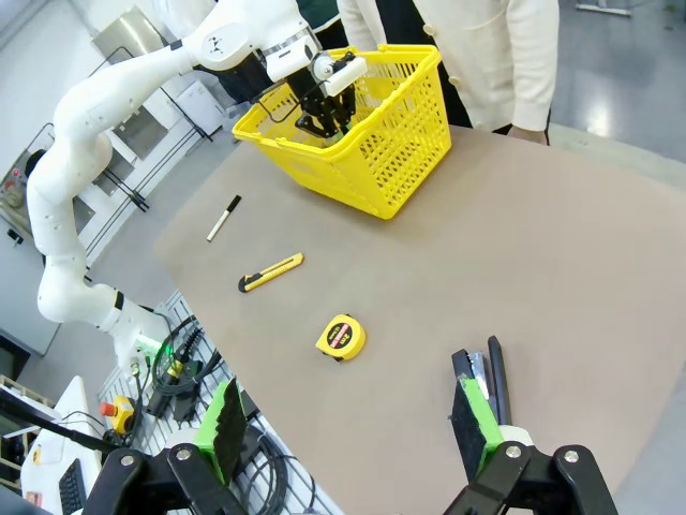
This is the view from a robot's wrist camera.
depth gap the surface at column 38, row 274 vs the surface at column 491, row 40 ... 294.1 centimeters
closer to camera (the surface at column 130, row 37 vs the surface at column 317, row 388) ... the surface at column 317, row 388
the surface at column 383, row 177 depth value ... 55.4 centimeters
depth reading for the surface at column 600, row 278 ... 39.6 centimeters
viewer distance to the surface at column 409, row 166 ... 58.3 centimeters
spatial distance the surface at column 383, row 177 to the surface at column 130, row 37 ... 416.8 centimeters
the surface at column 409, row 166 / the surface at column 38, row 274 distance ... 466.1 centimeters
